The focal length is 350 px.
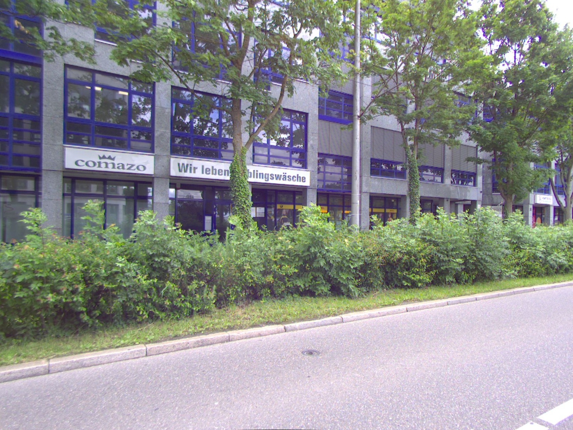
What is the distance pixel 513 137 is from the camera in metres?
19.6

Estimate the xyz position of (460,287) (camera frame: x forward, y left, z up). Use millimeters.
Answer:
(7871, -3848, -1538)

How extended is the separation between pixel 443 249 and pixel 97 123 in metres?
12.5

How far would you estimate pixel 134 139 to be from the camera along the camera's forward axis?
13847 millimetres

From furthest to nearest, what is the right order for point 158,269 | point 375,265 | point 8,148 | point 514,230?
point 8,148 > point 514,230 > point 375,265 > point 158,269

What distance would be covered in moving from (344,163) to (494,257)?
479 inches

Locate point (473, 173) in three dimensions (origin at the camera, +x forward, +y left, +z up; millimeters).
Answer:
(25976, -13658, 2935)

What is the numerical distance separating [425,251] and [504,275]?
2.03 m

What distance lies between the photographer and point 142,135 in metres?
14.1

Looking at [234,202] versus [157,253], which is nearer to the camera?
[157,253]

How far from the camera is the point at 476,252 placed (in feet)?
28.1

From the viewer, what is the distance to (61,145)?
40.8ft

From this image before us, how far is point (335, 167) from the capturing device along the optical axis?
65.7ft

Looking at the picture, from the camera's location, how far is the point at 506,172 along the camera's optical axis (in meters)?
19.8

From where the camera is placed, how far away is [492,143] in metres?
18.6

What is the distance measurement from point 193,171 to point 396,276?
9.97 m

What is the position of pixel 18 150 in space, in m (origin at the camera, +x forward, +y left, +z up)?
(12.33, 9.47, 2.20)

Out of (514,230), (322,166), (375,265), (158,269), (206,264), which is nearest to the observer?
(158,269)

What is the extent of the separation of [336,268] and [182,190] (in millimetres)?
12673

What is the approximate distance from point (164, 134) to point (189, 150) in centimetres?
120

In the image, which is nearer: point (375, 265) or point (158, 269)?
point (158, 269)

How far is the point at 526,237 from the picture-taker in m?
10.2

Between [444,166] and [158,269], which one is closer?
[158,269]
